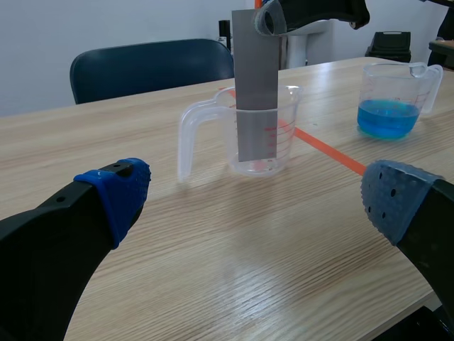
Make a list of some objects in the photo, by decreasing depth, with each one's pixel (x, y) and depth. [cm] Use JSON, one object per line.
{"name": "dark blue chair", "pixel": [97, 74], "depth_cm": 63.2}
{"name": "blue liquid", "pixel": [381, 118], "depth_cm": 38.0}
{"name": "clear plastic measuring cup", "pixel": [394, 95], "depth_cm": 35.9}
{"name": "orange tape strip", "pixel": [344, 159], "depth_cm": 35.1}
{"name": "clear plastic measuring cup", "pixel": [277, 132], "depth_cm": 28.8}

